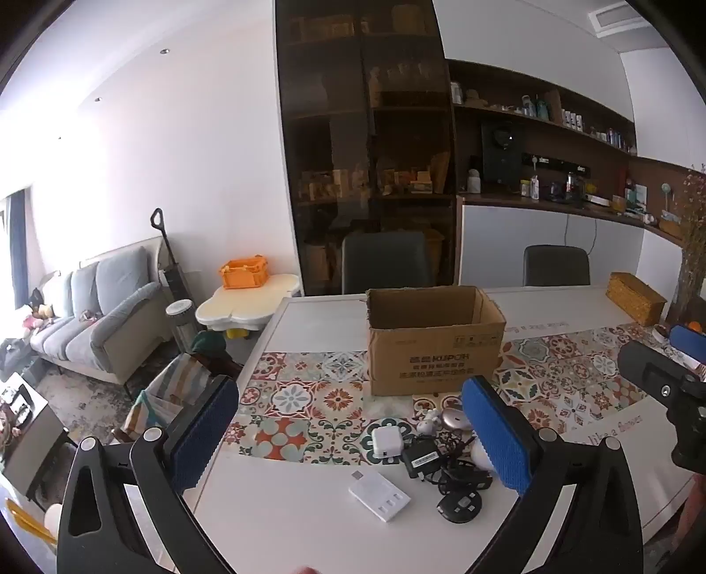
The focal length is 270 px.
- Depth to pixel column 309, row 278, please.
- 1542 millimetres
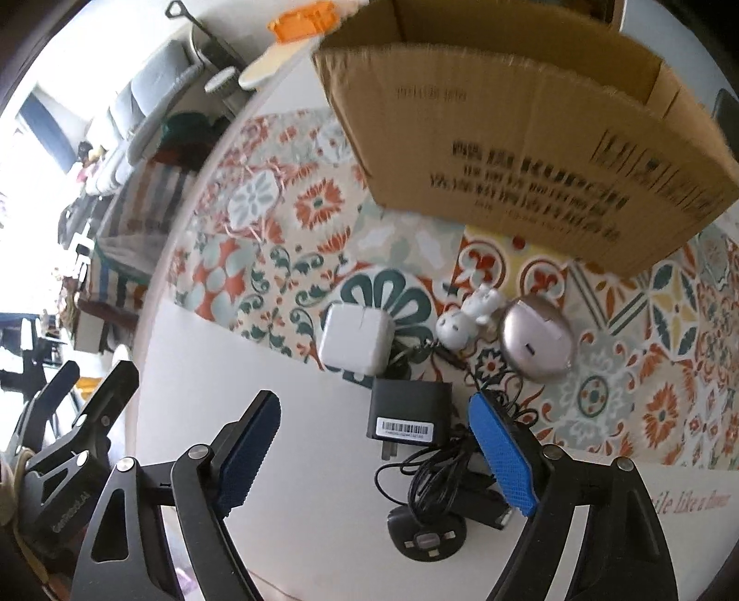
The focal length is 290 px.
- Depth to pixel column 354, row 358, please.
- 184 millimetres
